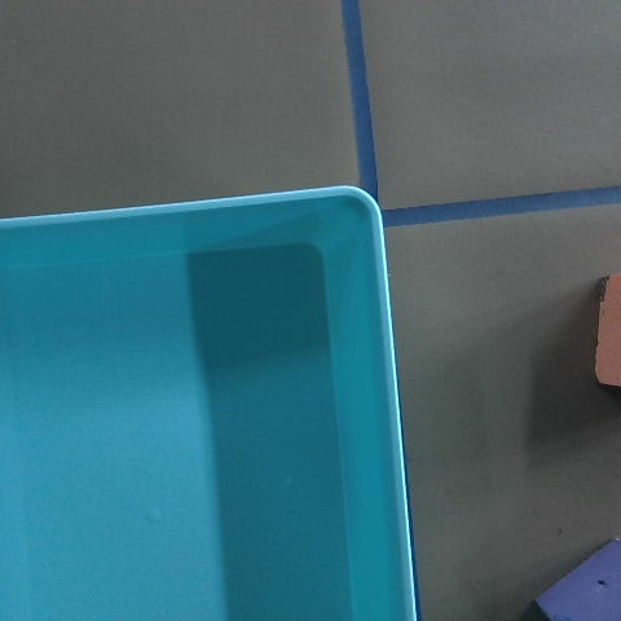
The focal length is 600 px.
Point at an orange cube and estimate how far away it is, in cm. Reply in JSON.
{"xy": [620, 330], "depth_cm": 32.4}
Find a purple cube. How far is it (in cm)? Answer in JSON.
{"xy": [591, 599], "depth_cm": 31.9}
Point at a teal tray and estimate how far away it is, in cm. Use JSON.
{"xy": [378, 390], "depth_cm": 26.2}
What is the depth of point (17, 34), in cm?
35.1
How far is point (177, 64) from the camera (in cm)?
34.9
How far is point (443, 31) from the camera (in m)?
0.345
